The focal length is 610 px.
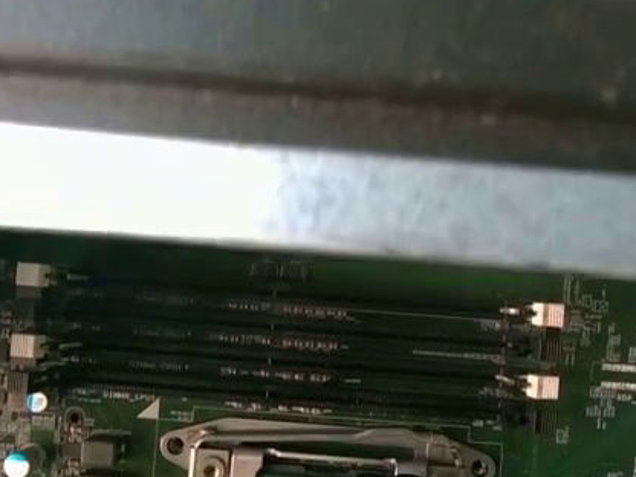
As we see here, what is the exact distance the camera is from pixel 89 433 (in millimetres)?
187

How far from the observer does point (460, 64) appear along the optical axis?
0.040 metres

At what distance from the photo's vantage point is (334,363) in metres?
0.185

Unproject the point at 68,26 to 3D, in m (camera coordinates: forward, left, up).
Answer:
(0.040, 0.016, 0.014)

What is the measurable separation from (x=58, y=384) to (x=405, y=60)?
17.7 centimetres

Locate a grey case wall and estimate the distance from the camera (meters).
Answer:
(352,201), 0.040 meters

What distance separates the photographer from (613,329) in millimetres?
185

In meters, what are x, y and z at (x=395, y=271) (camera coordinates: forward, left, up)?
(0.187, -0.024, -0.010)

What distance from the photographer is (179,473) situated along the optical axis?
0.606ft

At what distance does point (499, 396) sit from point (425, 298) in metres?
0.037

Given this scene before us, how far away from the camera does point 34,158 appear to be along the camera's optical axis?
41 millimetres

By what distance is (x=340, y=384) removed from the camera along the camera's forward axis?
18.5cm

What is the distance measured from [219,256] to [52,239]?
0.168ft

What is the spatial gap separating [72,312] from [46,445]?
0.042 metres

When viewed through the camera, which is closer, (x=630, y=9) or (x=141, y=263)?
(x=630, y=9)

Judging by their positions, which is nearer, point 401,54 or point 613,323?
point 401,54

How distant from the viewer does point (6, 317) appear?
0.190m

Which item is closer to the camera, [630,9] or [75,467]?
[630,9]
